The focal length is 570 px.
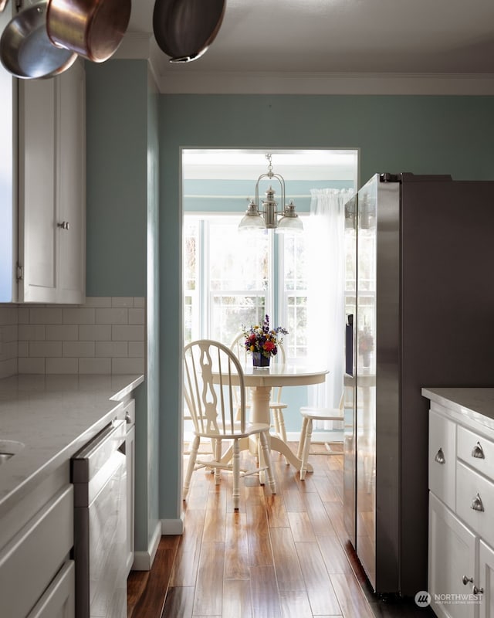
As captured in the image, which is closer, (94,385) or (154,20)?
(154,20)

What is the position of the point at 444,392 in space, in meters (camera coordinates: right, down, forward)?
(0.79, 0.33, 2.30)

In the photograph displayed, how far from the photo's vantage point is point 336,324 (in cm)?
558

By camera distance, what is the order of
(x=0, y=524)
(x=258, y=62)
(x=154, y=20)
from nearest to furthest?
(x=0, y=524), (x=154, y=20), (x=258, y=62)

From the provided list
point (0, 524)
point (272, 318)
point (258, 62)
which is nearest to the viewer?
point (0, 524)

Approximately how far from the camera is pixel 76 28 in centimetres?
110

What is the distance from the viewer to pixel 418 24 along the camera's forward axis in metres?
2.68

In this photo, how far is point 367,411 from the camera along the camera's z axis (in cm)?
262

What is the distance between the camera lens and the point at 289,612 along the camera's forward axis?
2371mm

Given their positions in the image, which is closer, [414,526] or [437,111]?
[414,526]

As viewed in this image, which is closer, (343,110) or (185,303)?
(343,110)

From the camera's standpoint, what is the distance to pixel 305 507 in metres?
3.68

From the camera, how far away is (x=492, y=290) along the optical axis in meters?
2.45

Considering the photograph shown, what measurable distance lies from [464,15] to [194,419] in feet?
8.96

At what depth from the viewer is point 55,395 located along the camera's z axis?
214cm

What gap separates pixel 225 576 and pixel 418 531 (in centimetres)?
93

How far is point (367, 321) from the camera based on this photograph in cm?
263

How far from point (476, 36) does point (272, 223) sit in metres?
2.01

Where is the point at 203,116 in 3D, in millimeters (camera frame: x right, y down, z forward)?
(-248, -1094, 3266)

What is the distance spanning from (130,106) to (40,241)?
1.00m

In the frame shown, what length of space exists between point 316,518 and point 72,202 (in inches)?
91.1

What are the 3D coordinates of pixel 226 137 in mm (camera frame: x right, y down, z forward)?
(-116, -978, 3273)

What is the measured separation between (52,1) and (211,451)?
14.5 feet
